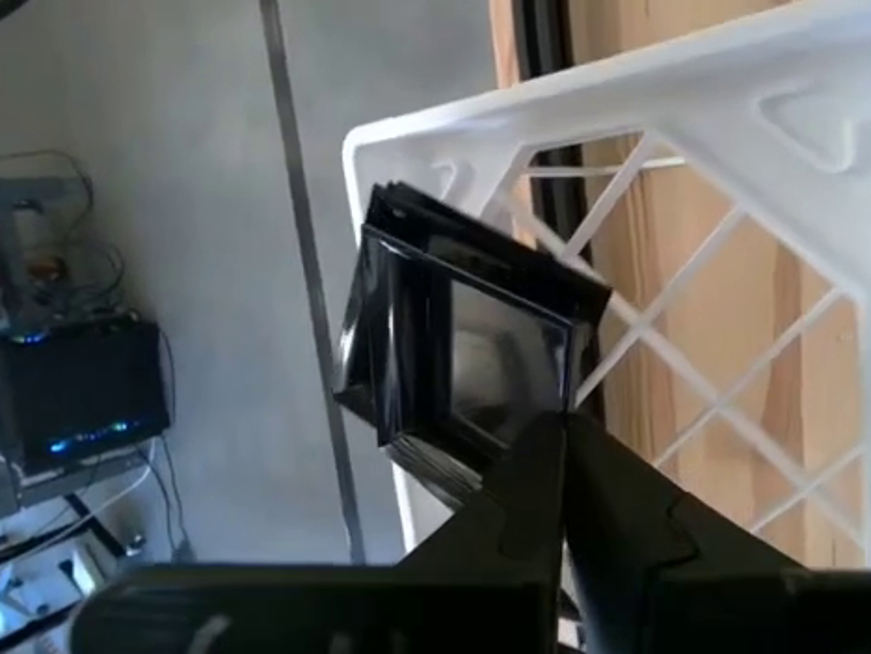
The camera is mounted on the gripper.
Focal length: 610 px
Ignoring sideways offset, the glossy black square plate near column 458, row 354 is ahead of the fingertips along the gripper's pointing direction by 1.9 cm.
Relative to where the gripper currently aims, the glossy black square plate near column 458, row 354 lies 2.2 cm to the left and 1.0 cm up.
